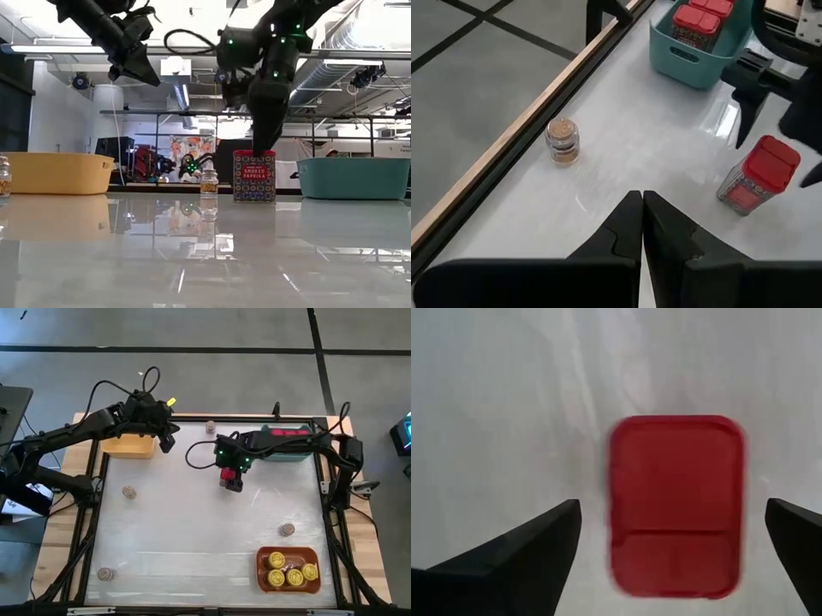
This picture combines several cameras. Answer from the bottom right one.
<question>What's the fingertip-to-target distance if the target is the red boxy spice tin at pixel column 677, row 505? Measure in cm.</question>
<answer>0.5 centimetres</answer>
